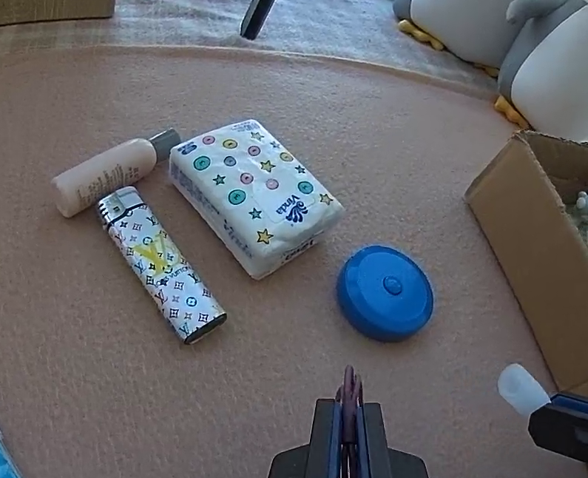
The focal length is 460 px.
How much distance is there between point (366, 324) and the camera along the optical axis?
20.7 centimetres

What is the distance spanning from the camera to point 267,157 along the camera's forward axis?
22.3 centimetres

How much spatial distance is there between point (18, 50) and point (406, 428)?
34.5 cm

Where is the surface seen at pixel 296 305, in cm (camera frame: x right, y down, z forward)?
(0.1, 3.1, 21.2)

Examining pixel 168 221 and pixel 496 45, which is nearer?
pixel 168 221

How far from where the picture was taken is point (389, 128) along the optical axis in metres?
0.32

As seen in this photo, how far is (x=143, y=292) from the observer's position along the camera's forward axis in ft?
0.63

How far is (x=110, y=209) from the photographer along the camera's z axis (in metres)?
0.20

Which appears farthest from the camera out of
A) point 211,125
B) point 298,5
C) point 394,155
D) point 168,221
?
point 298,5

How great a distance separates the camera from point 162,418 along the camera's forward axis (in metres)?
0.16

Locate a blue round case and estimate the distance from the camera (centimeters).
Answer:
[386, 294], 21.5 centimeters

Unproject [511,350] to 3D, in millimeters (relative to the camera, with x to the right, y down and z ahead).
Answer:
(125, 63, 235)

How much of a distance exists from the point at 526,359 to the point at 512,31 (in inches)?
13.61

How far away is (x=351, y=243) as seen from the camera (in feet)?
0.80

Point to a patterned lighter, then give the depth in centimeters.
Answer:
(162, 266), 19.2 centimeters

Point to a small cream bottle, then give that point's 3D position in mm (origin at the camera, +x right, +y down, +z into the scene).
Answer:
(108, 174), at (-89, -32, 203)

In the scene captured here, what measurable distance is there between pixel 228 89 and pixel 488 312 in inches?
8.60

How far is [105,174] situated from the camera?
202 mm

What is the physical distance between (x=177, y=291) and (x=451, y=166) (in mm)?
225

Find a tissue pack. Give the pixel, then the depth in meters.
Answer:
[256, 196], 0.206 meters

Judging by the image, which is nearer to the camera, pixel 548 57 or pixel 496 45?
pixel 548 57
